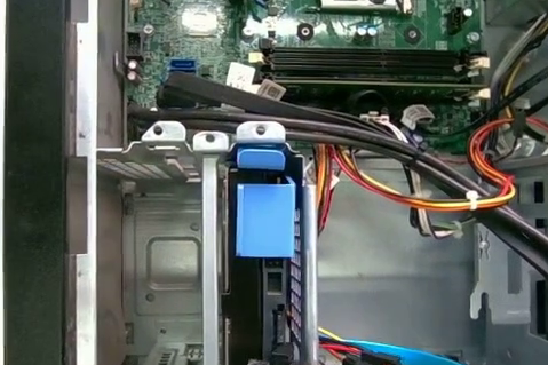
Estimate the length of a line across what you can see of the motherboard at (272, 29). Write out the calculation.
True size ≈ 24.5 cm
Opposite edges: (126, 29), (481, 29)
Size in pixels = 481 − 126 = 355 px
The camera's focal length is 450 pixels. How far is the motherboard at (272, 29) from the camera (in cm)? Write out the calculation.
Distance = focal length × true size / size in pixels = 450 × 24.5 / 355 = 31.1 cm
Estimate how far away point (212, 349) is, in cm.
16.2
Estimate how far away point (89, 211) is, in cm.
15.0
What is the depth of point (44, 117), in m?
0.14
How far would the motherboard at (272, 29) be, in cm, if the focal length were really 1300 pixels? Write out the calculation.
Distance = focal length × true size / size in pixels = 1300 × 24.5 / 355 = 89.7 cm
